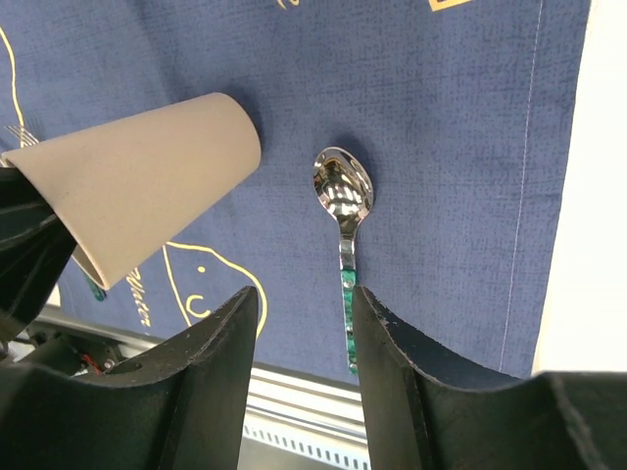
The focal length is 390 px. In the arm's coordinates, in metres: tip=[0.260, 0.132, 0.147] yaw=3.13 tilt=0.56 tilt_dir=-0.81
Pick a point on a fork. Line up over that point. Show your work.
Fork: at (21, 132)
Going straight down, the gripper lands at: (385, 185)
Gap right in the picture ≈ -0.374 m
Gap up in the picture ≈ 0.001 m
Picture right, in the arm's axes = (cos(yaw), sin(yaw)) = (cos(3.13), sin(3.13)) = (-1.000, 0.012)
Picture up, in the arm's axes = (-sin(yaw), cos(yaw)) = (-0.012, -1.000)
Move = gap right × picture right + gap up × picture up = -0.374 × (-1.000, 0.012) + 0.001 × (-0.012, -1.000) = (0.374, -0.005) m
Target = tip + move = (0.260, 0.132) + (0.374, -0.005) = (0.634, 0.127) m
Length of the move = √(0.374² + (-0.005)²) = 0.374 m
Lined up before moving (within 0.02 m)? 0.374 ≥ 0.02, so no
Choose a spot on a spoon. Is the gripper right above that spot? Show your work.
Spoon: at (343, 185)
Going straight down, the gripper lands at: (385, 185)
Gap right in the picture ≈ -0.023 m
Gap up in the picture ≈ 0.003 m
Picture right, in the arm's axes = (cos(yaw), sin(yaw)) = (cos(3.13), sin(3.13)) = (-1.000, 0.012)
Picture up, in the arm's axes = (-sin(yaw), cos(yaw)) = (-0.012, -1.000)
Move = gap right × picture right + gap up × picture up = -0.023 × (-1.000, 0.012) + 0.003 × (-0.012, -1.000) = (0.023, -0.003) m
Target = tip + move = (0.260, 0.132) + (0.023, -0.003) = (0.283, 0.129) m
Length of the move = √(0.023² + (-0.003)²) = 0.023 m
Lined up (within 0.02 m)? 0.023 ≥ 0.02, so no
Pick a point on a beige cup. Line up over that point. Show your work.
Beige cup: at (127, 181)
Going straight down, the gripper lands at: (385, 185)
Gap right in the picture ≈ -0.105 m
Gap up in the picture ≈ 0.023 m
Picture right, in the arm's axes = (cos(yaw), sin(yaw)) = (cos(3.13), sin(3.13)) = (-1.000, 0.012)
Picture up, in the arm's axes = (-sin(yaw), cos(yaw)) = (-0.012, -1.000)
Move = gap right × picture right + gap up × picture up = -0.105 × (-1.000, 0.012) + 0.023 × (-0.012, -1.000) = (0.105, -0.024) m
Target = tip + move = (0.260, 0.132) + (0.105, -0.024) = (0.365, 0.108) m
Length of the move = √(0.105² + (-0.024)²) = 0.108 m
Lined up before moving (within 0.02 m)? 0.108 ≥ 0.02, so no
